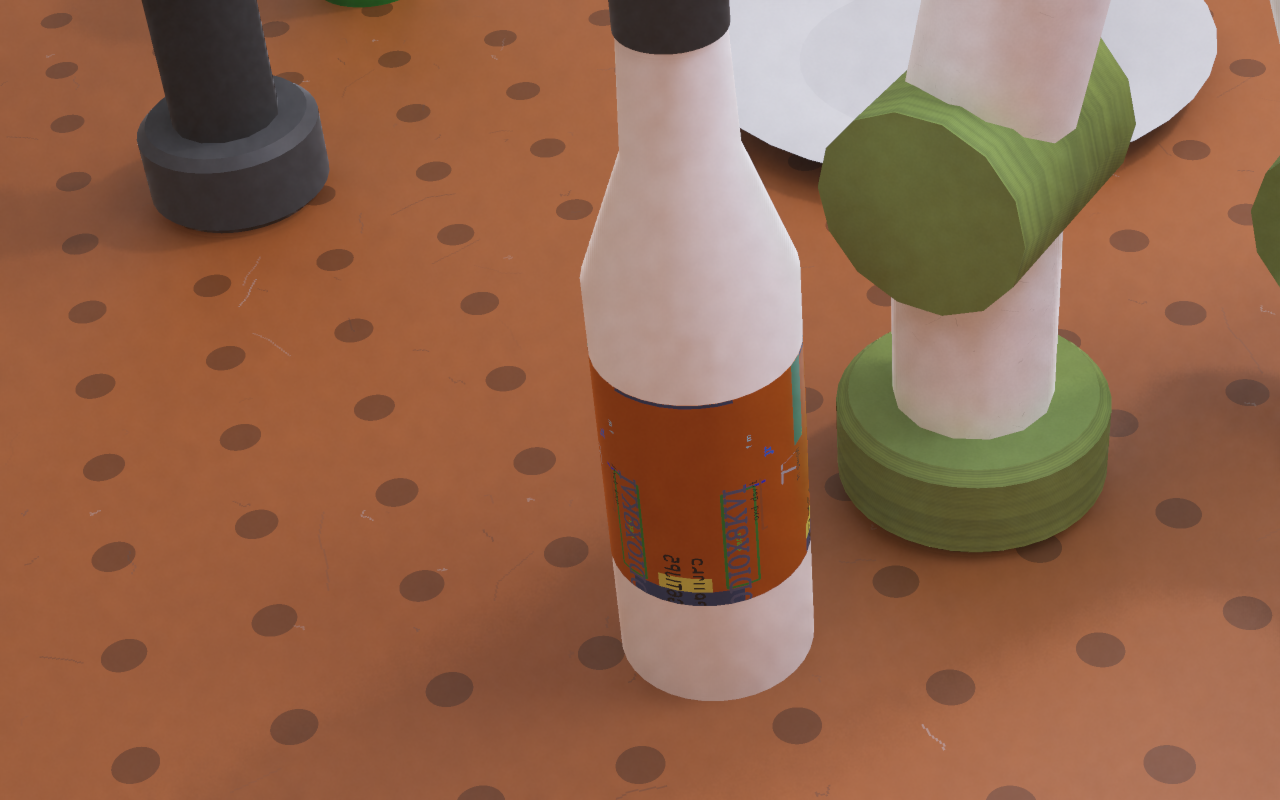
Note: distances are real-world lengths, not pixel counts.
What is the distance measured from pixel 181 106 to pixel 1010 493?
14.61 inches

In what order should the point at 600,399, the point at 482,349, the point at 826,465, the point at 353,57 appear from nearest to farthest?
the point at 600,399, the point at 826,465, the point at 482,349, the point at 353,57

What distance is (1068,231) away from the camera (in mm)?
835

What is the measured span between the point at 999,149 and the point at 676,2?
4.91 inches

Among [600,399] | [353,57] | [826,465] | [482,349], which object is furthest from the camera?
[353,57]

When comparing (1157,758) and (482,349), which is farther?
(482,349)

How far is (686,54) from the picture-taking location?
541 millimetres

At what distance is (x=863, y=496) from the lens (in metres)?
0.71

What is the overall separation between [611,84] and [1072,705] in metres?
0.40

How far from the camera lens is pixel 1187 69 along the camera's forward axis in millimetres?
893

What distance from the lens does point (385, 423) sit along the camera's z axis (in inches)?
30.61

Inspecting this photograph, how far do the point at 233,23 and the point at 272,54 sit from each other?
0.489ft

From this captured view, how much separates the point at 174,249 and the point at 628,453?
32.7 cm

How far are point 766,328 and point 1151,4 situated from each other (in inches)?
16.84

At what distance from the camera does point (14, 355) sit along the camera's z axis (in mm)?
826

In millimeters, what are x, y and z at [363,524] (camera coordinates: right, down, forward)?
(-92, 42, 737)

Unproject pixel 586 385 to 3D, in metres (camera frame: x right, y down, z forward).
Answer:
(-0.019, -0.005, 0.785)

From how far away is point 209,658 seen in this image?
0.69 m

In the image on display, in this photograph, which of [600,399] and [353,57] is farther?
[353,57]

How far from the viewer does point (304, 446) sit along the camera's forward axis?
77.1 cm

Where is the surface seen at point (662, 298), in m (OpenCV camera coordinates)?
(0.006, -0.026, 0.573)

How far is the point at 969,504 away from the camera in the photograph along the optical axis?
0.69 meters

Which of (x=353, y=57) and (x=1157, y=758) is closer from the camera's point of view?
(x=1157, y=758)
